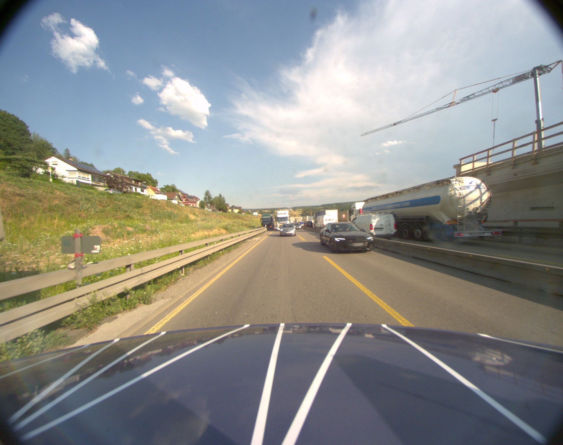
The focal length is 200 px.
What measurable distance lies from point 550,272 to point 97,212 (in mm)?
34524

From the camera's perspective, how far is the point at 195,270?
7078 mm

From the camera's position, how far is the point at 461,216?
412 inches

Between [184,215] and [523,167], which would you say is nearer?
[523,167]

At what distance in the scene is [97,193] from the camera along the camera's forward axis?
31.6 metres

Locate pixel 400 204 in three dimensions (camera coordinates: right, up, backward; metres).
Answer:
(8.83, 1.52, -14.83)

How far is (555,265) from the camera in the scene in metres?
6.39

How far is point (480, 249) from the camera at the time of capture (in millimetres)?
9714

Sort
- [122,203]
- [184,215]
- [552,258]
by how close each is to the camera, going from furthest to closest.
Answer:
[184,215], [122,203], [552,258]

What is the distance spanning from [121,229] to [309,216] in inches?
2438

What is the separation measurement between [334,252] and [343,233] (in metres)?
1.24

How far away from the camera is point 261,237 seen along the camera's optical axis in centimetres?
2255

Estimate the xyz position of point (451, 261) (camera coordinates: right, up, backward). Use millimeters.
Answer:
(5047, -1106, -5913)

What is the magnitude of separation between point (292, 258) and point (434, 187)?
10.1 metres

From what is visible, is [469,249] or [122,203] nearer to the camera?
[469,249]

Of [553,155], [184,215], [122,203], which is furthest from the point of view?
[184,215]

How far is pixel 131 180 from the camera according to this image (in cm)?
7178

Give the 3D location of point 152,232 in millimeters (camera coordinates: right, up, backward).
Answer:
(-11800, -705, -17906)

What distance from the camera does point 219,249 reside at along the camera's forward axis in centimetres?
857

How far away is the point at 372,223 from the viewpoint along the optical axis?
43.4ft

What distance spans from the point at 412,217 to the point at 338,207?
2691 centimetres

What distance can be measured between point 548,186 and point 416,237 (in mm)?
8297

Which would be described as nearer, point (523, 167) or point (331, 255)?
point (331, 255)
